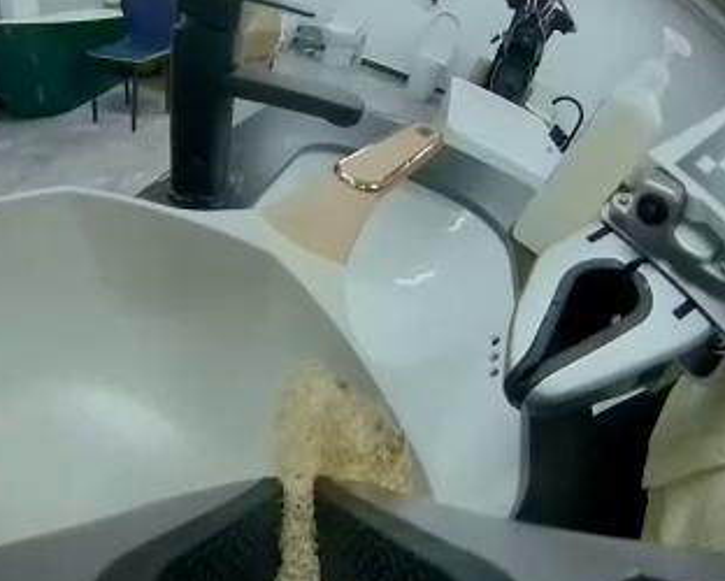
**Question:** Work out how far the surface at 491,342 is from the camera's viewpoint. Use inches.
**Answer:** Roughly 13.2 inches

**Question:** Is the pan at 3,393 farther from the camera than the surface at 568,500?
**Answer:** No

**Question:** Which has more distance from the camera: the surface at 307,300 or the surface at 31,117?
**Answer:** The surface at 31,117

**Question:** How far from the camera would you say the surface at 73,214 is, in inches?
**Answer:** Roughly 5.6 inches

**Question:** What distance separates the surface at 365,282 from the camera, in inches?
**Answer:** Roughly 13.1 inches

